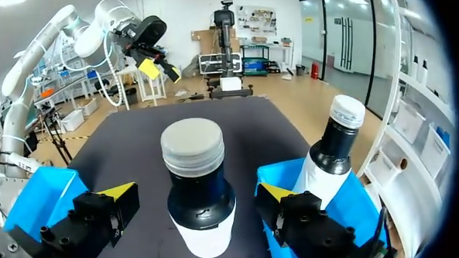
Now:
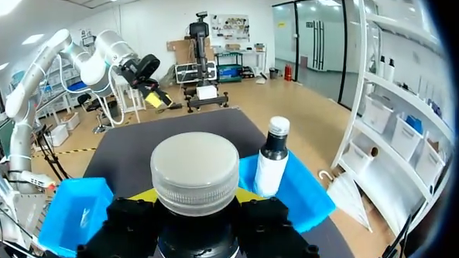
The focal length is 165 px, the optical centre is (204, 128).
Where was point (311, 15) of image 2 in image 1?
[339, 12]
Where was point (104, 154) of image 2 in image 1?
[99, 140]
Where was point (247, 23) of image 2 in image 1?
[274, 16]
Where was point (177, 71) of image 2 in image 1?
[201, 61]
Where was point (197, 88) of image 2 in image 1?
[221, 79]
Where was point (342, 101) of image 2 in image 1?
[369, 106]
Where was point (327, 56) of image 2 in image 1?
[355, 55]
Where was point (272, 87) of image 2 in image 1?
[298, 83]
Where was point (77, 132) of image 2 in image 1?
[92, 118]
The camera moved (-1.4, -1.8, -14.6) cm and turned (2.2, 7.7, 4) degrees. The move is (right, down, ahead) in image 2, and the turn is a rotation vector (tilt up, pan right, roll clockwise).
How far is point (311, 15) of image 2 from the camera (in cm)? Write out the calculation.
Match in image 1: (339, 12)
Lens distortion: too large to triangulate
Estimated depth ≈ 254.6 cm
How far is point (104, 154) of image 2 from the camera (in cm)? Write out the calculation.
Match in image 1: (99, 140)
Lens distortion: too large to triangulate
Estimated depth ≈ 55.3 cm
